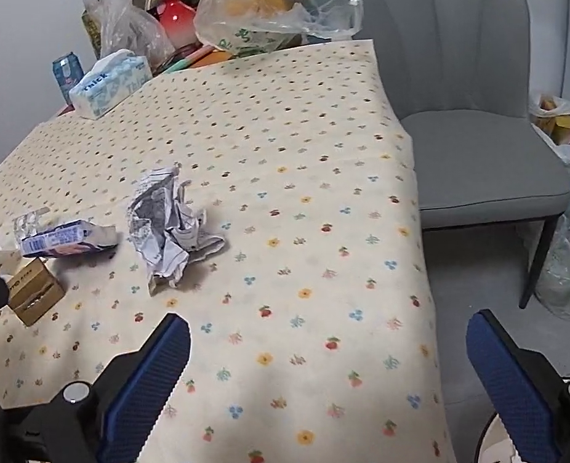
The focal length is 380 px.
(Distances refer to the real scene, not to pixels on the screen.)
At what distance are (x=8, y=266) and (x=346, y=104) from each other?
0.410 metres

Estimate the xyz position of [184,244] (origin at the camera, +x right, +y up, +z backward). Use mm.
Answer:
(-66, -9, -243)

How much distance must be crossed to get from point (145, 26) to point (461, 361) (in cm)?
109.2

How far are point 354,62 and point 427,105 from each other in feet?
1.712

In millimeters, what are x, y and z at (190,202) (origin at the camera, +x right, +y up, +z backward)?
(-82, 24, -319)

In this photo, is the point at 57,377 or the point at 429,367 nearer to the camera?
the point at 429,367

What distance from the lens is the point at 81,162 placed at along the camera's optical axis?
0.455m

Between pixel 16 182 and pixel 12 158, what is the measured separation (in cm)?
15.3

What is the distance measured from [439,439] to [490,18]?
0.949m

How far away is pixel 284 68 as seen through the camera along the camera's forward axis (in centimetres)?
51.9

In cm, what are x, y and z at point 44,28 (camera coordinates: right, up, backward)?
(-84.1, 65.8, -94.9)

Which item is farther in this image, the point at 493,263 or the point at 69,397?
the point at 493,263

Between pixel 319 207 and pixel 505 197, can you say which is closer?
pixel 319 207

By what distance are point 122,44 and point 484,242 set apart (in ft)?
3.766

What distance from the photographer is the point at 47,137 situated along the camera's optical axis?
1.970ft

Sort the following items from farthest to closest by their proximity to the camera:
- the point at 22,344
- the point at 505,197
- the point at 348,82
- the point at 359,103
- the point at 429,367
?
1. the point at 505,197
2. the point at 348,82
3. the point at 359,103
4. the point at 22,344
5. the point at 429,367

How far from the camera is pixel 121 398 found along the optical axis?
7.5cm

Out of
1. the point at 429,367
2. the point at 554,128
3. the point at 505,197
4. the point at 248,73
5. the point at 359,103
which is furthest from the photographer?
the point at 554,128

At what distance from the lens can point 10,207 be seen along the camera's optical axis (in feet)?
1.395

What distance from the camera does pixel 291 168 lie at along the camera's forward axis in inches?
12.62

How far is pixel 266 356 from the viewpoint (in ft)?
0.649

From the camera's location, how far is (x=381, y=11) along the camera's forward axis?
787mm

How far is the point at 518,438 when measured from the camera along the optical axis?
2.63 inches
